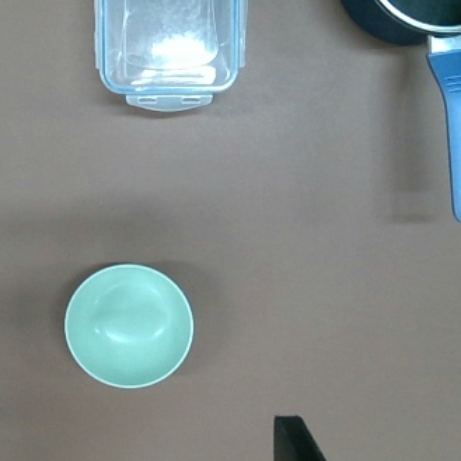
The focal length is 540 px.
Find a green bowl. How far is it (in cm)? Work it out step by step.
Position in the image: (129, 318)
Edge pixels: (65, 325), (192, 325)
Size in the image = 192 - 65 = 127 px
Actual size ≈ 13.8 cm
Depth = focal length × actual size / size in the image = 540 × 13.8 / 127 = 58.7 cm
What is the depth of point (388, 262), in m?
0.60
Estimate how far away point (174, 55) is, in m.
0.54
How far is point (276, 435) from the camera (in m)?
0.15
